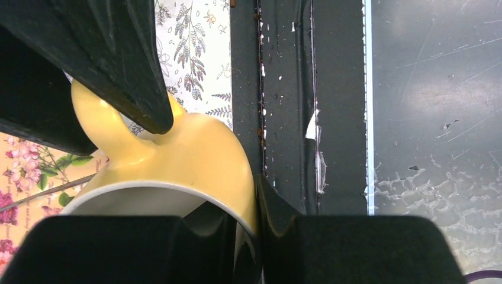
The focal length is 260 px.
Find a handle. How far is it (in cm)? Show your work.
Pixel: (128, 149)
Edges: (73, 102), (139, 161)
Apparent span = √((139 − 73)² + (161 − 102)²) = 89 px
Physical span ≈ 2.8 cm
Depth = focal length × physical span ÷ apparent span = 260 × 2.8 ÷ 89 = 8.2 cm
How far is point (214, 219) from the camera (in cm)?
8.1
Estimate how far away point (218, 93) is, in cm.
29.3
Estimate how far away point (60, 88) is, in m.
0.101
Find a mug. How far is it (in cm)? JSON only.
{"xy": [176, 170], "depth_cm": 9.1}
